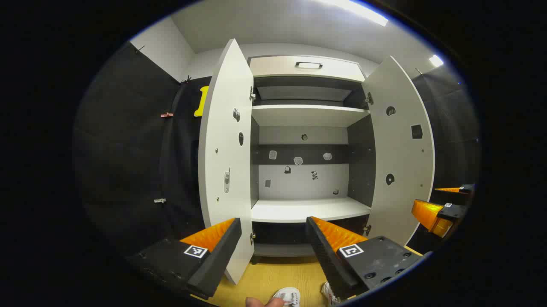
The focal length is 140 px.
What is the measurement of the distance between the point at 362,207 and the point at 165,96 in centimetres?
145.2

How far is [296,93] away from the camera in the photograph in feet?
2.024

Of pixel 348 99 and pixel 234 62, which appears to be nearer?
pixel 234 62

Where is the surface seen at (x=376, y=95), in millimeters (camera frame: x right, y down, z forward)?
(380, -245, 344)

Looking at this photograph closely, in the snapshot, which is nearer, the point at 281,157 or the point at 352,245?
the point at 352,245

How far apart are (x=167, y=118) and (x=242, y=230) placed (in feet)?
3.355

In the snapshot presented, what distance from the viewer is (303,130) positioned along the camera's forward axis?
2.221 feet

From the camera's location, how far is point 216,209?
0.705 ft

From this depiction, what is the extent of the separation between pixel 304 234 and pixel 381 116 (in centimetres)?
66.8

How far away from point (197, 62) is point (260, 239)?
1741mm

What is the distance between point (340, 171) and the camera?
0.663 metres

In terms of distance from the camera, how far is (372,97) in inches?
14.61

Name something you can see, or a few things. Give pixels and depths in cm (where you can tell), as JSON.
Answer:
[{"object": "yellow wood-grain floor", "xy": [273, 277]}, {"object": "shoe cabinet", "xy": [305, 140], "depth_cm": 67.4}, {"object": "dark handle", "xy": [308, 65], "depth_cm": 44.8}]

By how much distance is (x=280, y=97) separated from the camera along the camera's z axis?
675 mm

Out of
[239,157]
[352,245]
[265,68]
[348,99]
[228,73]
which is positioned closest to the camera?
[352,245]

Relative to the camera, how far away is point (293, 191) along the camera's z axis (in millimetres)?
664

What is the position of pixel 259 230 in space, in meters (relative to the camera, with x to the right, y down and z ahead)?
(-0.068, 0.441, 0.596)

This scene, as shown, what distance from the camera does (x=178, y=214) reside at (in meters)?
0.714
